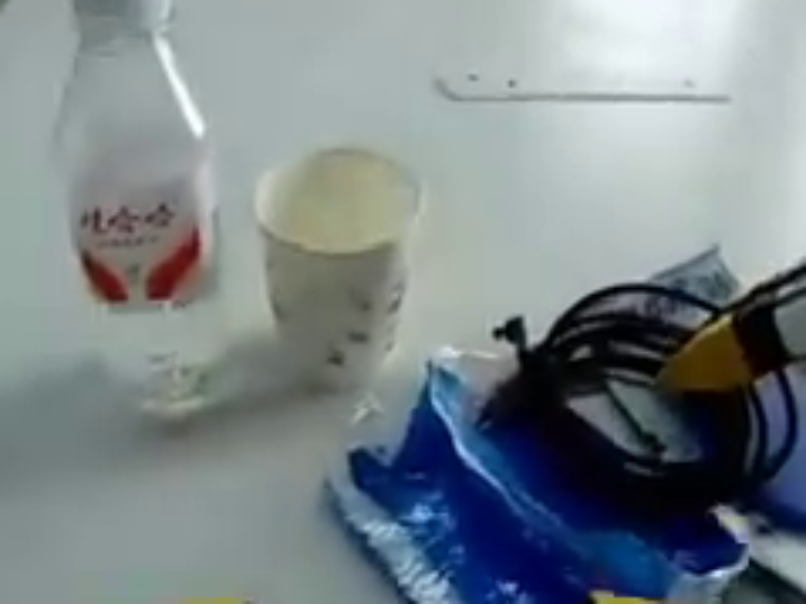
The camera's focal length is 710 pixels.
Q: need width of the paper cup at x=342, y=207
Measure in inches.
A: 2.0 inches
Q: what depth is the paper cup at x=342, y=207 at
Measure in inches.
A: 12.1 inches
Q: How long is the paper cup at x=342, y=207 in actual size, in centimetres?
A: 10.0 centimetres
